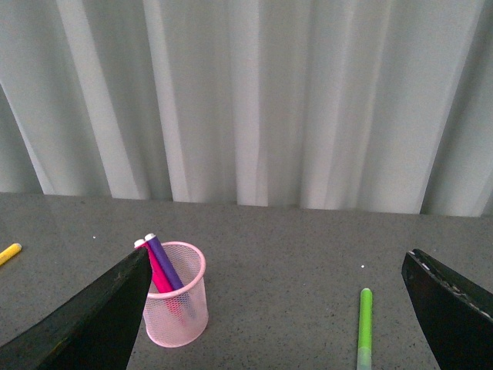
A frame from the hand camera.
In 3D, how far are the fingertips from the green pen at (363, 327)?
34.5 cm
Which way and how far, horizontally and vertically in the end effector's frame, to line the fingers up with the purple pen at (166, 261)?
10.5 cm left, 19.0 cm down
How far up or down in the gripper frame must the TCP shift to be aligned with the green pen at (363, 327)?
27.0 cm down
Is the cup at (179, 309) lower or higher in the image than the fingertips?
Lower
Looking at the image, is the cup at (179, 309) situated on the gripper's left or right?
Left
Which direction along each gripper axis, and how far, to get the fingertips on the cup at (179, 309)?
8.3 cm left, 21.6 cm down, 15.0 cm forward
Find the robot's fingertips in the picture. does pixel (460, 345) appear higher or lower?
Lower
